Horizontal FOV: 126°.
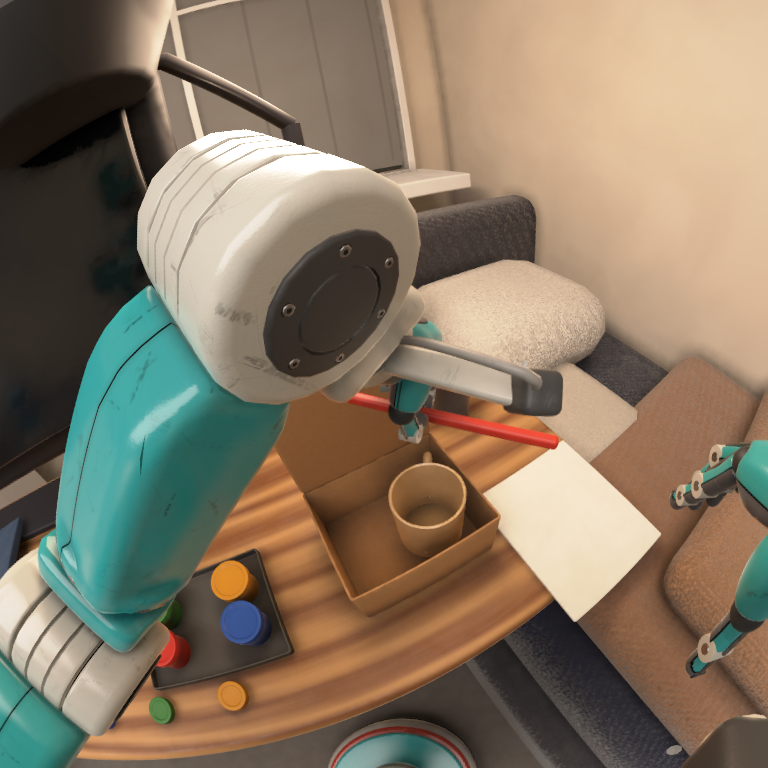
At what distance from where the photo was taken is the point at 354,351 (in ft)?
0.283

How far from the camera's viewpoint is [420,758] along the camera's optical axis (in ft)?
1.622

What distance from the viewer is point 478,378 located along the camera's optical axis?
4.29 inches

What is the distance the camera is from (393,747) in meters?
0.527

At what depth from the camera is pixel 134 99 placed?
0.632 ft

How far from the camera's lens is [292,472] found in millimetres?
371

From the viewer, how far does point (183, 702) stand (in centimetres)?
25.9

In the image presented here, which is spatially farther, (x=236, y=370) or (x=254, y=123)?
(x=254, y=123)

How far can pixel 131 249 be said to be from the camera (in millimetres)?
280

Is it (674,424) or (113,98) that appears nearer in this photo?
(113,98)

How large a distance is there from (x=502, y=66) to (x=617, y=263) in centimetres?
71.3

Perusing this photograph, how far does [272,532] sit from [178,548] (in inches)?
16.32

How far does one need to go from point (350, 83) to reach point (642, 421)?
47.74 inches

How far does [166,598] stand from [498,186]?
1.326m

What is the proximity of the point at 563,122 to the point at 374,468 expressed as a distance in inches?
39.71

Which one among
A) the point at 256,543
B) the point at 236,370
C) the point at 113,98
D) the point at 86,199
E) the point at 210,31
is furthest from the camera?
the point at 210,31

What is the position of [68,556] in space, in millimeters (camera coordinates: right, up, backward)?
(-111, -61, -76)

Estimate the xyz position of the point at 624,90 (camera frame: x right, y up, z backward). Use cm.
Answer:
(57.2, 69.8, -47.7)

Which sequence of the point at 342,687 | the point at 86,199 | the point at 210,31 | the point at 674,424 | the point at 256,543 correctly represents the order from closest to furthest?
1. the point at 86,199
2. the point at 342,687
3. the point at 256,543
4. the point at 674,424
5. the point at 210,31

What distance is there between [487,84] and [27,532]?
1.794m

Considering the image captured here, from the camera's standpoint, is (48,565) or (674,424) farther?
(674,424)

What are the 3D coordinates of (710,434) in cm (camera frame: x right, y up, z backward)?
(63.1, -9.8, -46.2)

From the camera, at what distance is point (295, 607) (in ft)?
1.216
